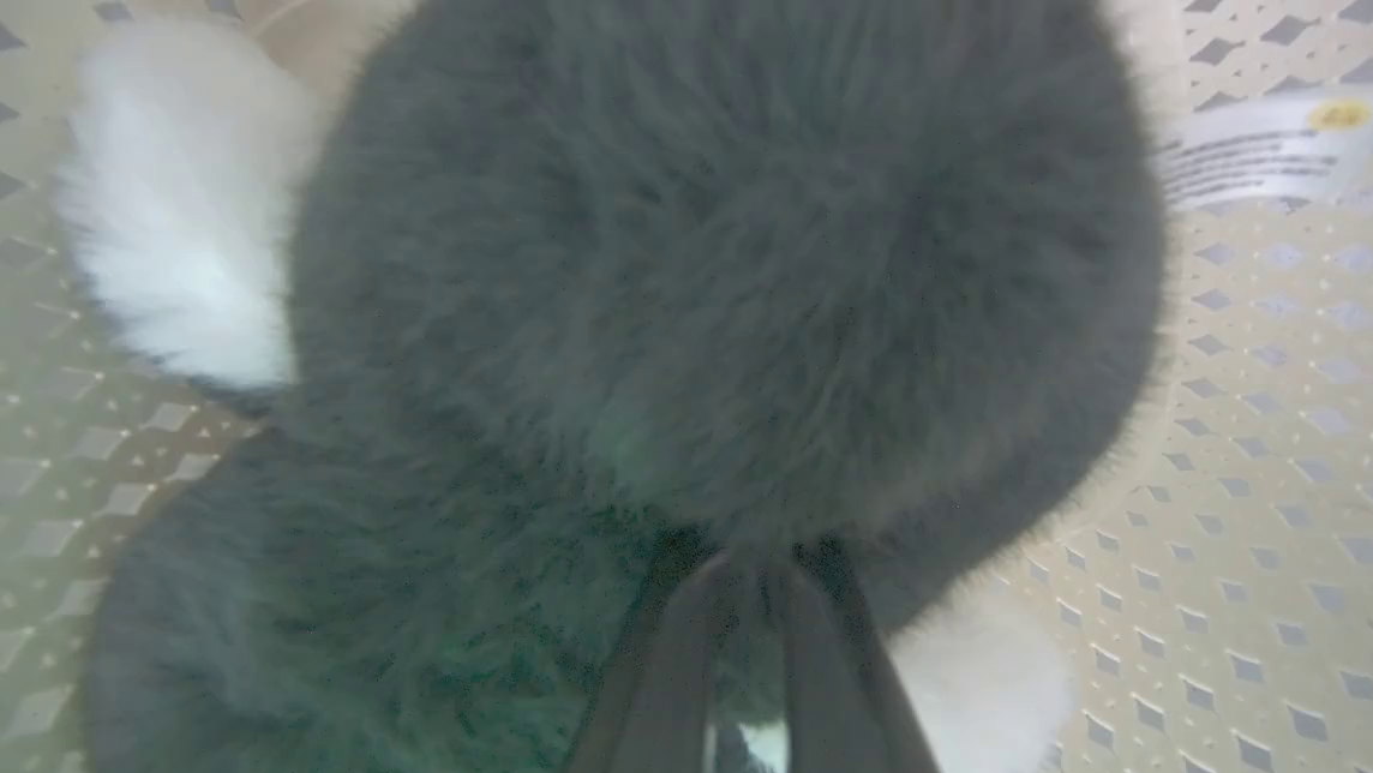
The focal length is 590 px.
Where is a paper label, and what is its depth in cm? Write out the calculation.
Pixel: (1272, 150)
Endpoints: (1278, 92), (1286, 199)
Apparent size = √((1286 - 1278)² + (199 - 92)²) = 107 px
True size ≈ 2.5 cm
Distance from the camera = focal length × true size / apparent size = 590 × 2.5 / 107 = 13.8 cm
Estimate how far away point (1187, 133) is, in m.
0.151
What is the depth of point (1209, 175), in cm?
15.0
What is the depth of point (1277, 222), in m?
0.139
